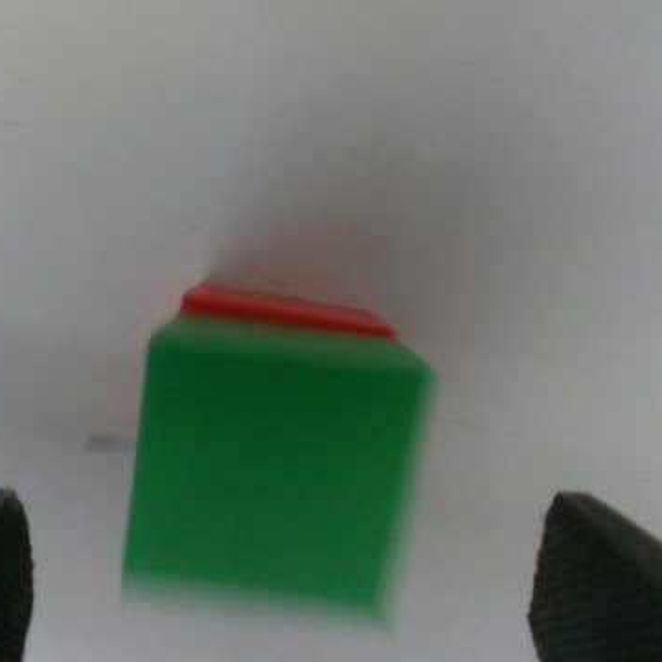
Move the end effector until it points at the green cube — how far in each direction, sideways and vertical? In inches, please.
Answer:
right: 0.1; up: 0.5
